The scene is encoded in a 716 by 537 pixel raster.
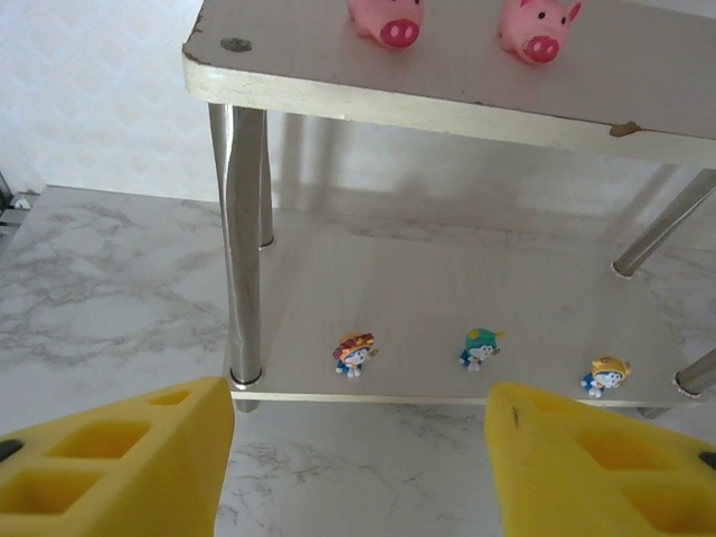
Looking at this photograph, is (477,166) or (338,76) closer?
(338,76)

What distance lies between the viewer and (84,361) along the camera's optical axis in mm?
429

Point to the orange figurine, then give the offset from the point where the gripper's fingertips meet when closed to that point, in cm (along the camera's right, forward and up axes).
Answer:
(606, 375), offset (23.7, 31.8, -7.4)

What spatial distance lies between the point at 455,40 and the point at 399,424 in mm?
357

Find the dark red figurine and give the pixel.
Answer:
[356, 354]

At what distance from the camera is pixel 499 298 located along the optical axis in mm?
497

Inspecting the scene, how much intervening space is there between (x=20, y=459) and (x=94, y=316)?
0.464m

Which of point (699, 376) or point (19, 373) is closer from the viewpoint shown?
point (19, 373)

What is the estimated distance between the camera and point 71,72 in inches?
17.93

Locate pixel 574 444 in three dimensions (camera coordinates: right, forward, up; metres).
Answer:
(0.033, 0.066, -0.027)

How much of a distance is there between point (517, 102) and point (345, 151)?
1.246 ft

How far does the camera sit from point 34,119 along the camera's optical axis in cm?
49.7

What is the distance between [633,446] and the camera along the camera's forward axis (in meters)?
0.068

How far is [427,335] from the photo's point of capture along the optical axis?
0.446 m

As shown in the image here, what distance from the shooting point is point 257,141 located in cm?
21.1

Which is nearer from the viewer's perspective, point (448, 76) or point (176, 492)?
point (176, 492)

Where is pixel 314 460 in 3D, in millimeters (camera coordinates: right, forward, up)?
(-39, 410, -182)

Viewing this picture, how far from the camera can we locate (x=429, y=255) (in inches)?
20.47

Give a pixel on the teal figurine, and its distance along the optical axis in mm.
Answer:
(481,348), 404 mm

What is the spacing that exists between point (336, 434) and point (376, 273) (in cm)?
17.3
